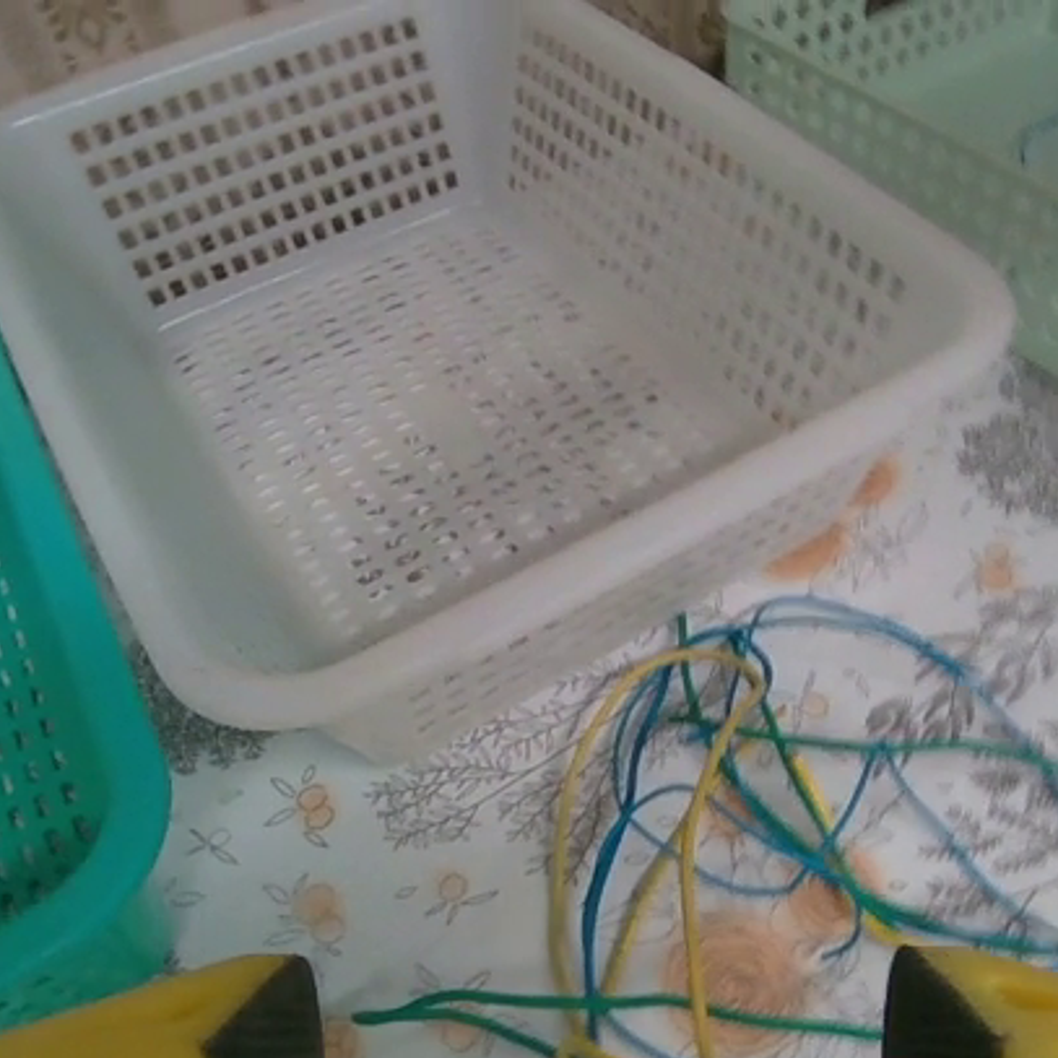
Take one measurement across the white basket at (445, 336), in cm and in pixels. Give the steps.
True size ≈ 26.3 cm
Opposite edges: (74, 498), (807, 145)
Size in the image = √((807 - 74)² + (498 - 145)²) = 814 px
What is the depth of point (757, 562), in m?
0.36
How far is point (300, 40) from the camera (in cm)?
44.4
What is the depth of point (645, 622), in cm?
34.8
